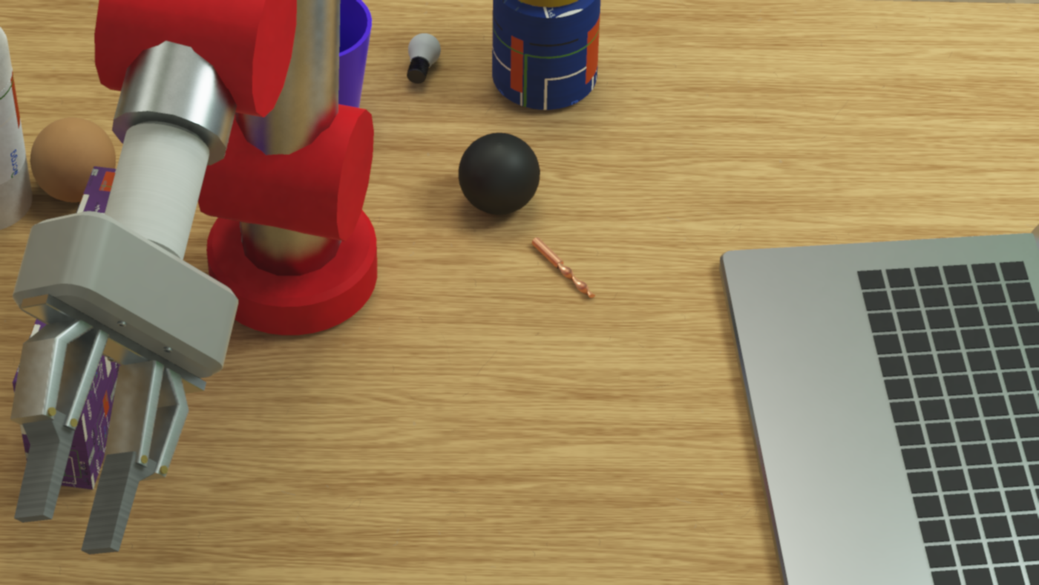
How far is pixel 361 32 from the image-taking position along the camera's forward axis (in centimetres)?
188.5

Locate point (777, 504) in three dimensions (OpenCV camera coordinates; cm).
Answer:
(15.7, 12.9, 167.3)

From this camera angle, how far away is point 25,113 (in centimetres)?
191.6

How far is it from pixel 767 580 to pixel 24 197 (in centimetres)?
56.7

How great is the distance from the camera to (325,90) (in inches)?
66.11

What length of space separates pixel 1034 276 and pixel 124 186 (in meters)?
0.640

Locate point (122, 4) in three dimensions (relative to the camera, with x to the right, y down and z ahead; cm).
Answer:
(-21.7, -15.8, 150.8)

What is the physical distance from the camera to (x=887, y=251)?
1820 millimetres

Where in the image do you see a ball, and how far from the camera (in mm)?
(499, 174), 1815 mm

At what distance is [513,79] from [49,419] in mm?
587

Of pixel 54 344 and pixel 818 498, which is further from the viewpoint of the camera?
pixel 818 498

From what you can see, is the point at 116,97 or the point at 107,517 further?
the point at 116,97

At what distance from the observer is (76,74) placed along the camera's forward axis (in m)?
1.944

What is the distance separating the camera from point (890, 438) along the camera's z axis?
1710mm

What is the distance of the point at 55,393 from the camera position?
141.4cm

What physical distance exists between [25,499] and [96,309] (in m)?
0.105

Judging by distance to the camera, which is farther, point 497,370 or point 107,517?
point 497,370

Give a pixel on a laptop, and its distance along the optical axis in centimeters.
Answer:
(894,406), 172.6 centimeters

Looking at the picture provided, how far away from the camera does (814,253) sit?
1.818 metres
